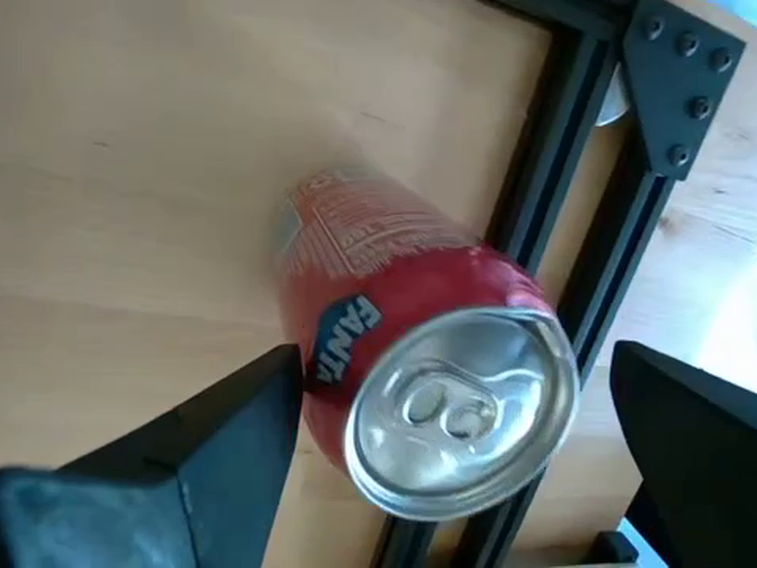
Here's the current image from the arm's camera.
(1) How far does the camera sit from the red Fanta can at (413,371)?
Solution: 10.5 cm
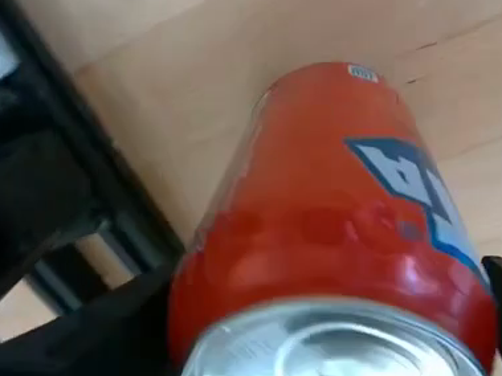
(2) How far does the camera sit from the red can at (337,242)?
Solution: 7.0 cm
